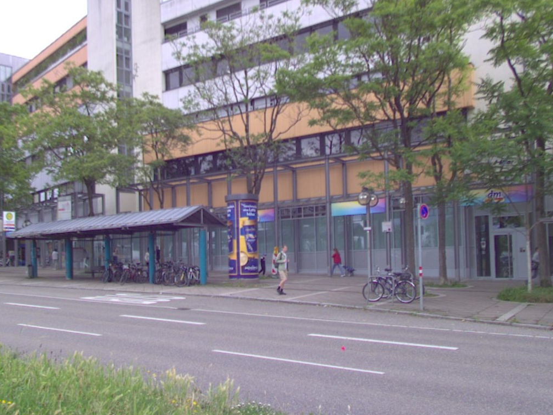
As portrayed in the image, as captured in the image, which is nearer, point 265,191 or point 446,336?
point 446,336

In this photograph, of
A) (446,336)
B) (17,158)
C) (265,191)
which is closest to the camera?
(446,336)

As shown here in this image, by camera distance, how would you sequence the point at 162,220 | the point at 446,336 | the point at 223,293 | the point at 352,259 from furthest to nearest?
the point at 352,259 → the point at 162,220 → the point at 223,293 → the point at 446,336

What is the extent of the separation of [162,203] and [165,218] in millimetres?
7453

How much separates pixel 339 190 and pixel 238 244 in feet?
31.3

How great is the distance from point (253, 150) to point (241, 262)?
7197 millimetres

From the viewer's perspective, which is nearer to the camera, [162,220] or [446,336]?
[446,336]

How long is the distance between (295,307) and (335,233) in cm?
1511

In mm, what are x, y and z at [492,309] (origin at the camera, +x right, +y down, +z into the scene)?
(6123, 2841, 15777)

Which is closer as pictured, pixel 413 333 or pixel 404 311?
pixel 413 333

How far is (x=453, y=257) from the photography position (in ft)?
94.7

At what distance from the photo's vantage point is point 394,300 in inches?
665

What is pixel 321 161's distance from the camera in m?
33.1

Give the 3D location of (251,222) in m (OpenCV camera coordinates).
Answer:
(-1.16, 0.68, 25.30)

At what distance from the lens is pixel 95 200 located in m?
43.4

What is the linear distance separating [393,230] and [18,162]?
94.4ft

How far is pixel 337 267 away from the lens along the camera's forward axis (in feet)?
99.4

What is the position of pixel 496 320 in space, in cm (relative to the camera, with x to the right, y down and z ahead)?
(539, 269, 1362)

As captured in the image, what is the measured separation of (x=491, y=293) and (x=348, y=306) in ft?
22.8

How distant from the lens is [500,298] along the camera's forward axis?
18.4m

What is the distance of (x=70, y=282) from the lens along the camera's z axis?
2957 centimetres

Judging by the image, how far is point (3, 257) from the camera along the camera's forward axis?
52076 mm

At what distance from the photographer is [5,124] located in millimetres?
40674
